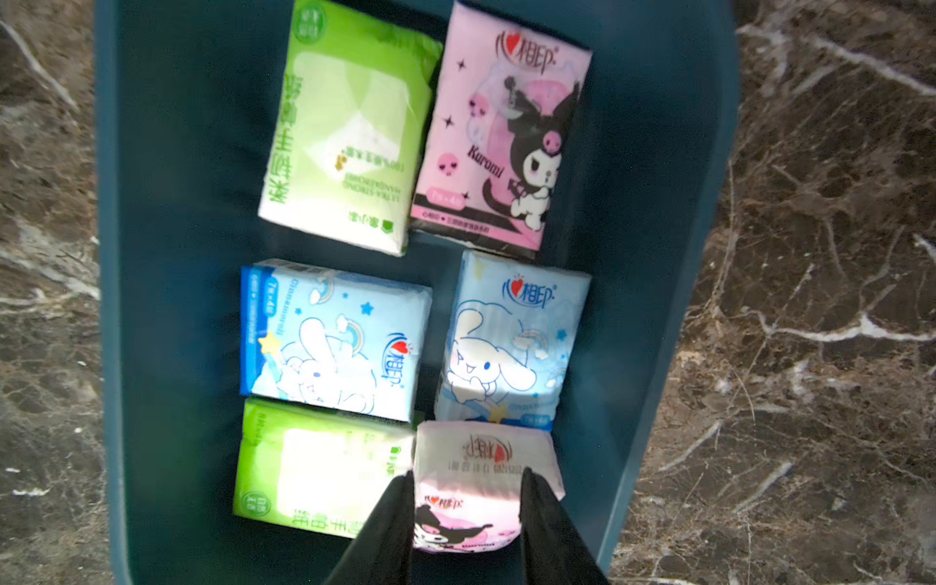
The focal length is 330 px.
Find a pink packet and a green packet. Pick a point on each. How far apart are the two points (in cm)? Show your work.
Pink packet: pixel (512, 76), depth ≈ 11.2 cm
Green packet: pixel (346, 151), depth ≈ 11.3 cm
Offset across the image ≈ 6.2 cm
Depth offset = 11.3 − 11.2 = 0.1 cm
Straight-line distance = √(offset across the image² + depth offset²) = √(6.2² + 0.1²) = 6.2 cm
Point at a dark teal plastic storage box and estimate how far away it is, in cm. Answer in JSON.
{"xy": [190, 57], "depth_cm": 9.6}
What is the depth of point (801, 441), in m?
0.189
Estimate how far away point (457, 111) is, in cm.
11.3
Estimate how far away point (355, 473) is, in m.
0.140
